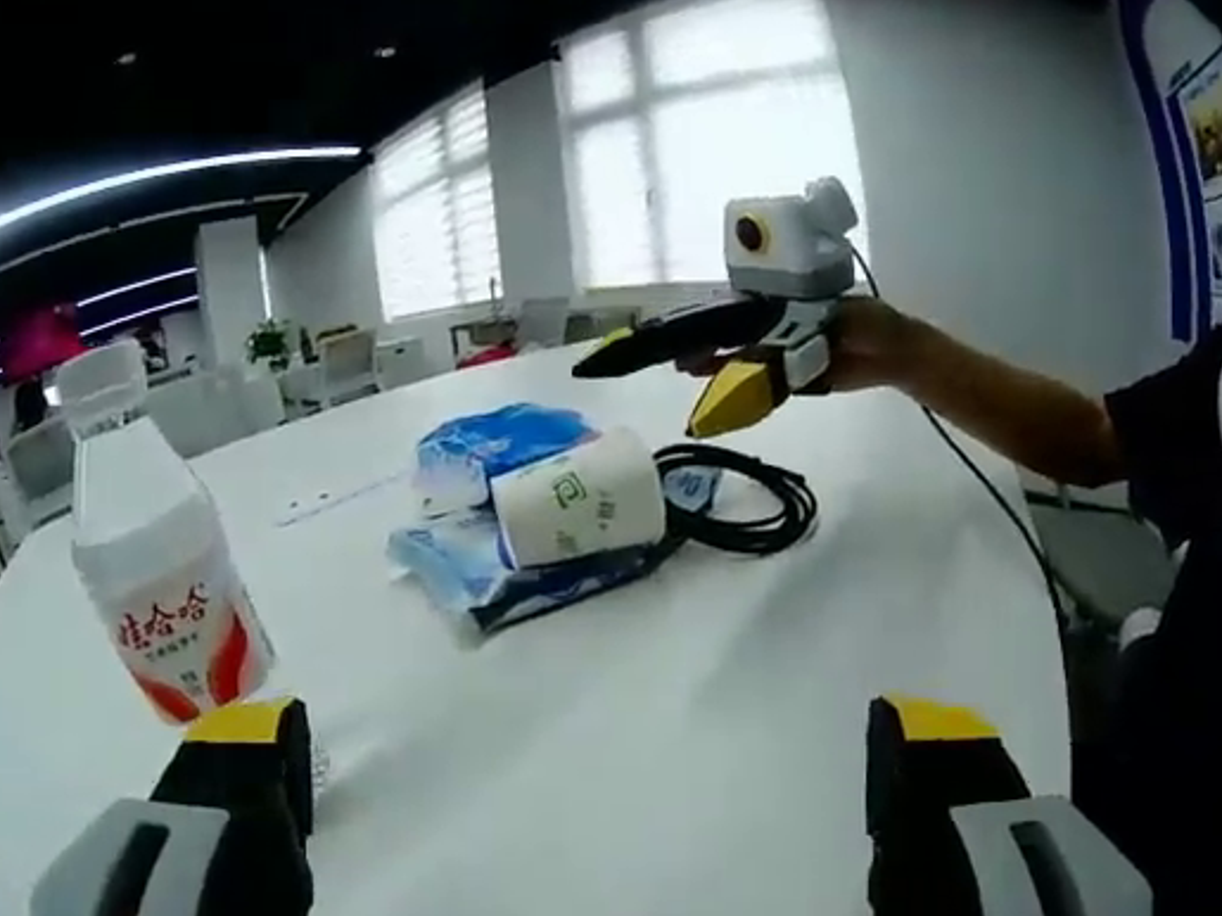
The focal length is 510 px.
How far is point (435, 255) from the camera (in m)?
3.640
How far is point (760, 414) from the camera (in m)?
0.224
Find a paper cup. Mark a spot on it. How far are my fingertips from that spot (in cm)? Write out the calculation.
Where the fingertips would meet: at (591, 666), depth ≈ 12.4 cm
Paper cup: at (592, 499), depth ≈ 26.1 cm
Ahead = object depth - fingertip depth = 26.1 - 12.4 = 13.7 cm
Right of the fingertips ≈ -0.2 cm
Down from the fingertips ≈ -3.6 cm
Total distance = √(ahead² + right² + down²) = √(13.7² + (-0.2)² + (-3.6)²) = 14.2 cm
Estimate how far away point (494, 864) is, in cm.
12.5
